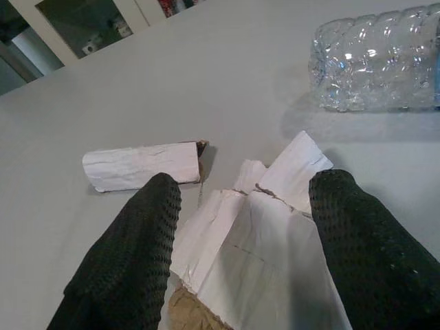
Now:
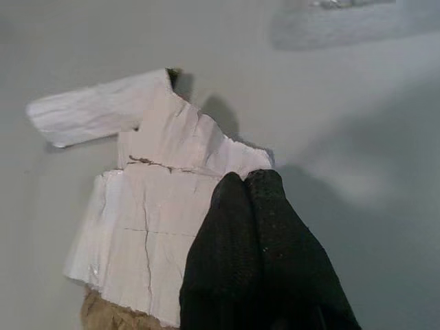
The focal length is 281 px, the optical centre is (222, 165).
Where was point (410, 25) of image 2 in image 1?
[379, 134]
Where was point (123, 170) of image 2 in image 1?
moved
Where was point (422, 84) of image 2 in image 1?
[380, 178]
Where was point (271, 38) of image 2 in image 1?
[281, 127]
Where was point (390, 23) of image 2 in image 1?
[366, 129]
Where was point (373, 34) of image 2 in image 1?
[353, 135]
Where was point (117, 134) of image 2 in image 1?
hidden
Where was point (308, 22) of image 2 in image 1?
[309, 119]
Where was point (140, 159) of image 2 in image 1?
moved
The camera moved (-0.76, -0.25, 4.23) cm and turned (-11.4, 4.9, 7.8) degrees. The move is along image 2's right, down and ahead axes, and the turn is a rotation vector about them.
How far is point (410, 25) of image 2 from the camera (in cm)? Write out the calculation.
In image 1: (379, 134)
Lens distortion: small
With the camera's turn undone = (379, 134) rotated by (11.4, -4.9, -7.8) degrees = (346, 58)
Parallax in x = 346 − 410 = -64 px
Pixels from centre = 346 − 222 = 124 px
Depth = (focal length × move right − pixels from centre × move ahead) ÷ parallax = (281 × (-0.76) − 124 × 4.23) ÷ (-64) = (-213.56 − 524.52) ÷ (-64) = -738.08 ÷ (-64) = 11.5 cm
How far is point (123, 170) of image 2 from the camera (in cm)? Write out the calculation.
In image 1: it moved, so can't triangulate
Estimated depth ≈ 12.6 cm
